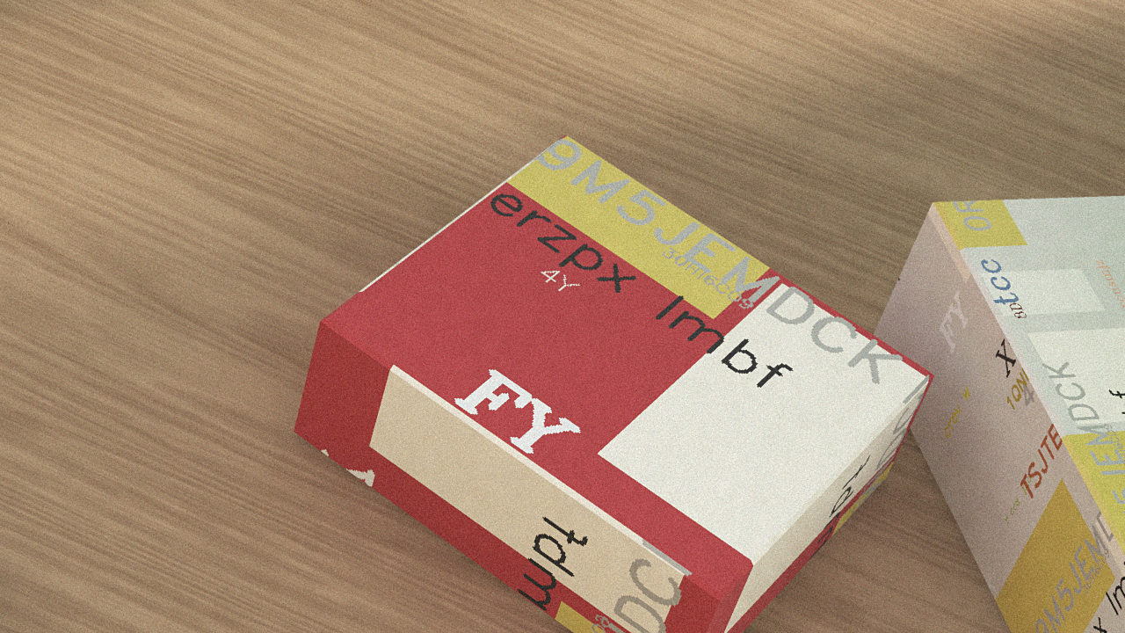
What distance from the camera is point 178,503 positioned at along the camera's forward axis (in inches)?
17.75

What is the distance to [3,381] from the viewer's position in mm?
461

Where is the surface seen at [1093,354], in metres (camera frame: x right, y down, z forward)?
(0.095, 0.007, 0.472)

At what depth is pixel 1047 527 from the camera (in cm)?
46.1

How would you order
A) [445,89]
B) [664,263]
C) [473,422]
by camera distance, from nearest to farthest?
[473,422] → [664,263] → [445,89]

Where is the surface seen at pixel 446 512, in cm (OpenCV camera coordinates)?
(-2.0, 3.4, 45.4)

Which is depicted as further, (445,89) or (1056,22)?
(1056,22)

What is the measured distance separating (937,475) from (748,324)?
0.174 feet

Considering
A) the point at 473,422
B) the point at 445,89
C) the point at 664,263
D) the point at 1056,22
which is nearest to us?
the point at 473,422

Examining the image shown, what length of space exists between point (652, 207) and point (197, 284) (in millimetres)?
86

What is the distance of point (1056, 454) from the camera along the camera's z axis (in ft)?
1.500

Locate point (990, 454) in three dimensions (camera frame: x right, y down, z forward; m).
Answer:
(0.078, 0.025, 0.478)

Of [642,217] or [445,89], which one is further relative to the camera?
[445,89]

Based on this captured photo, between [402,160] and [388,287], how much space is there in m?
0.075

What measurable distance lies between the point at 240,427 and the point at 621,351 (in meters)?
0.069

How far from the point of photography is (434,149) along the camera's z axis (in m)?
0.532

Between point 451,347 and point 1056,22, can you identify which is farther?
point 1056,22

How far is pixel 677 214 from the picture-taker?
489 millimetres

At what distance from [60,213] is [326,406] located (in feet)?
0.239

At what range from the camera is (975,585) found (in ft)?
1.579

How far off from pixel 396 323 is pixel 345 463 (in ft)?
0.096

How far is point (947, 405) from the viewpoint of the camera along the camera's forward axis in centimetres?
49.2

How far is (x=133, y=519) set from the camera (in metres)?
0.446
